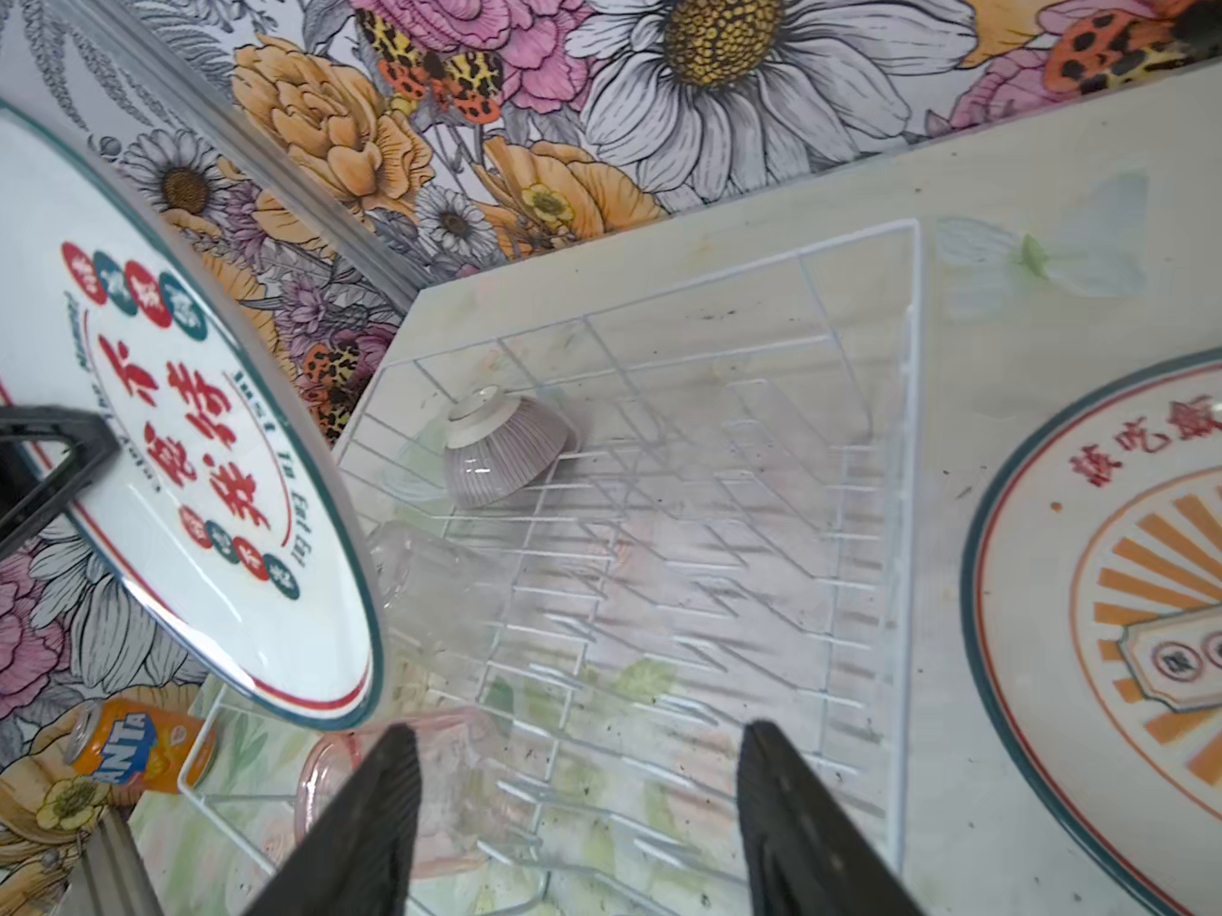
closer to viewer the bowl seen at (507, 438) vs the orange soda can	the bowl
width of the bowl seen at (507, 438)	9.5 centimeters
